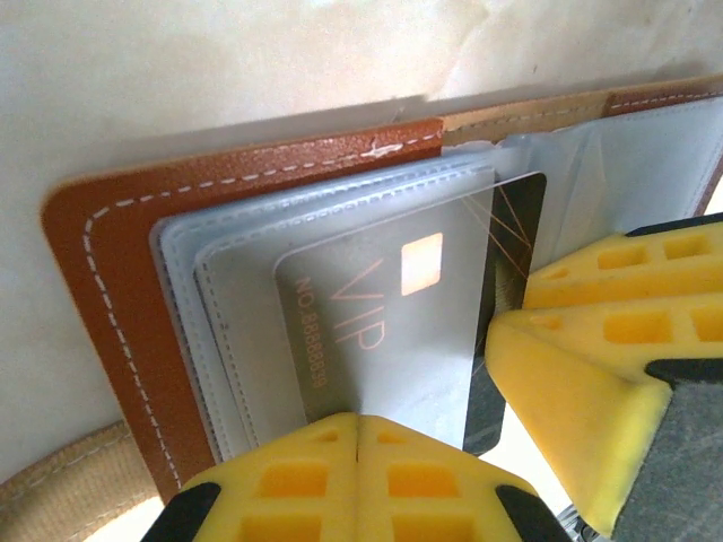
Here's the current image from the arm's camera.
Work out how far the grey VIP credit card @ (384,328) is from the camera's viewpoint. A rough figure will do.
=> The grey VIP credit card @ (384,328) has a depth from the camera of 0.09 meters.
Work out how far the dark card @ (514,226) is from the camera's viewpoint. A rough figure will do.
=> The dark card @ (514,226) has a depth from the camera of 0.09 meters.
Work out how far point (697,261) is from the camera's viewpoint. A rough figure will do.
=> Point (697,261) has a depth from the camera of 0.09 meters.
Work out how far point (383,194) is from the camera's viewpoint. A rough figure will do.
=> Point (383,194) has a depth from the camera of 0.07 meters.
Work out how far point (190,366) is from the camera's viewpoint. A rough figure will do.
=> Point (190,366) has a depth from the camera of 0.07 meters.
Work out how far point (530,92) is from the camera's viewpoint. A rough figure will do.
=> Point (530,92) has a depth from the camera of 0.08 meters.
